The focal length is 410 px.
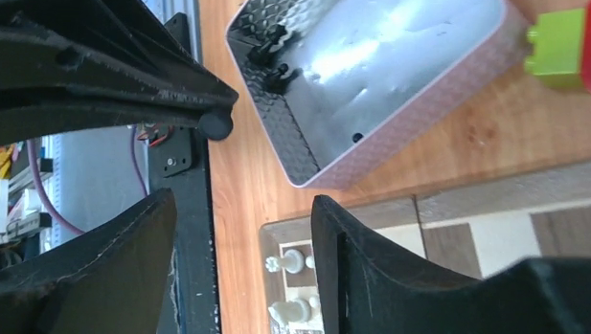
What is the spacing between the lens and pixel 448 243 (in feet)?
0.805

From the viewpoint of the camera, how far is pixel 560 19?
0.210 m

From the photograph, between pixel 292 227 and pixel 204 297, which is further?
pixel 204 297

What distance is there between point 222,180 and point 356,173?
174 mm

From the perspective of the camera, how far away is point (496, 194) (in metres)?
0.230

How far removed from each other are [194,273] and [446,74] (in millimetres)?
337

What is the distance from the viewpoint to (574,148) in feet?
0.758

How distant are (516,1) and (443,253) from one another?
0.512 feet

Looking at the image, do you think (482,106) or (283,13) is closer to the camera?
(482,106)

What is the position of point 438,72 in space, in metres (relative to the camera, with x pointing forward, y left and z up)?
(0.278, -0.094, 0.063)

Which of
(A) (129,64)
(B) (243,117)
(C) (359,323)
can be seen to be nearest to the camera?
(C) (359,323)

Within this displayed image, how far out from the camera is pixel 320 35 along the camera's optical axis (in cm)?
34.8

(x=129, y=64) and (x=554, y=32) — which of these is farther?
(x=554, y=32)

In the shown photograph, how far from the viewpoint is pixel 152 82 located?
16.0 centimetres

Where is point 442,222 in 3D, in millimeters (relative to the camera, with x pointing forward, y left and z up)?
(249, -84, -32)

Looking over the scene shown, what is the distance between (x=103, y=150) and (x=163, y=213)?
1.880 ft

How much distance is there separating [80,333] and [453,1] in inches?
11.25

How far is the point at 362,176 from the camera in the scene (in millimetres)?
315

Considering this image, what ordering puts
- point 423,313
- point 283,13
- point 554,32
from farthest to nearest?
1. point 283,13
2. point 554,32
3. point 423,313

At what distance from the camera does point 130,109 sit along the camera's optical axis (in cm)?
16.3

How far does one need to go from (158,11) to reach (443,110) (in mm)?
430

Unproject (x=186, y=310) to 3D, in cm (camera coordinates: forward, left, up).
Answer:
(45.5, 12.2, -16.0)

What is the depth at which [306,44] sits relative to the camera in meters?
0.359
